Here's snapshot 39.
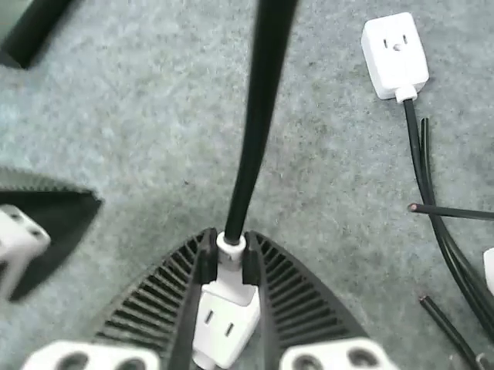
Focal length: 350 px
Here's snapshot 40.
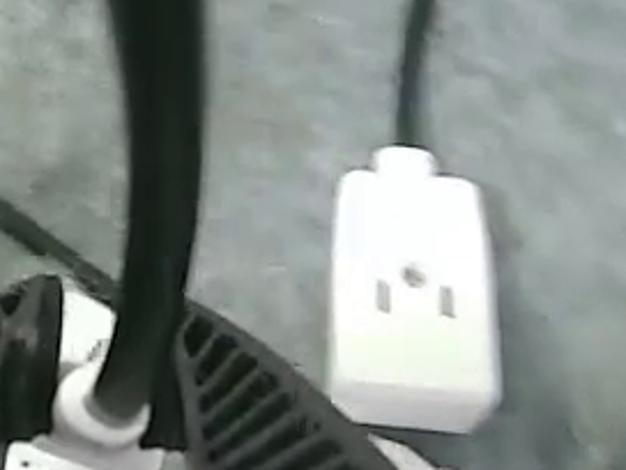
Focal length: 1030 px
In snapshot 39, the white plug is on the right.
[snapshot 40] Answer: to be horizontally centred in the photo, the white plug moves left.
